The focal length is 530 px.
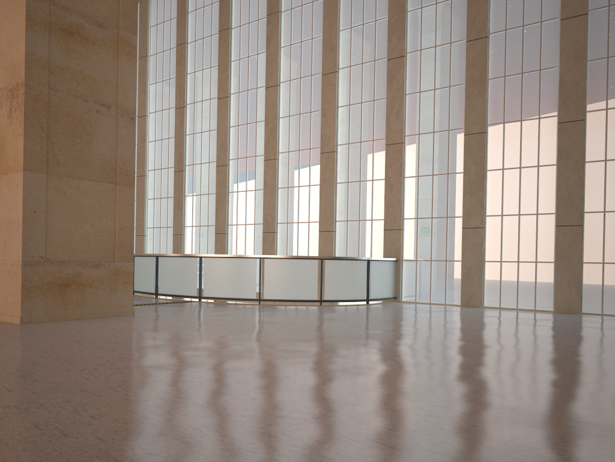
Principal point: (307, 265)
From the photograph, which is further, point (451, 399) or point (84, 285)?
point (84, 285)

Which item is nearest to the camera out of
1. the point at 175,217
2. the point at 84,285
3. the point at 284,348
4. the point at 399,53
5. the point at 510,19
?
the point at 284,348

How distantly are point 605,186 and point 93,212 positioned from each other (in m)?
15.7

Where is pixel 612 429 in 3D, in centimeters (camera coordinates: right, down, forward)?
(292, 156, 509)

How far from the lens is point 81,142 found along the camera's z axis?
13.4 meters

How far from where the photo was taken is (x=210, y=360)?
27.0 ft

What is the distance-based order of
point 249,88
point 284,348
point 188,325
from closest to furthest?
1. point 284,348
2. point 188,325
3. point 249,88

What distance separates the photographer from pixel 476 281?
1971 centimetres

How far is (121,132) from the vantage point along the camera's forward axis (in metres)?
14.2

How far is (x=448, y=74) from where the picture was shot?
20536 millimetres

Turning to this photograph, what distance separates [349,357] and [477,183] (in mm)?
13185

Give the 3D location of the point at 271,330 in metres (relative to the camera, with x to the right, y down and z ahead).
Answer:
(-0.80, 1.45, 11.92)

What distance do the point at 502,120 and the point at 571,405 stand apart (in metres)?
15.6

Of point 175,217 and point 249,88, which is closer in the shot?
point 249,88

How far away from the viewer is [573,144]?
58.5 ft

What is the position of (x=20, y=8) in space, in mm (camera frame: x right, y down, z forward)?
(-6656, -5961, 12310)

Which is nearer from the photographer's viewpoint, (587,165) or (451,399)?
(451,399)

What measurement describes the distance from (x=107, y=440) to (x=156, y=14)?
31.7 metres

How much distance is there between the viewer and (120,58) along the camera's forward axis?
559 inches

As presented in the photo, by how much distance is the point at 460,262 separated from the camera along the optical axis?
2023cm

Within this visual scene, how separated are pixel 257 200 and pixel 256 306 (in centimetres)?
927

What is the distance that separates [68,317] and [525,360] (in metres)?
10.4

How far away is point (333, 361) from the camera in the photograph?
8.33 m
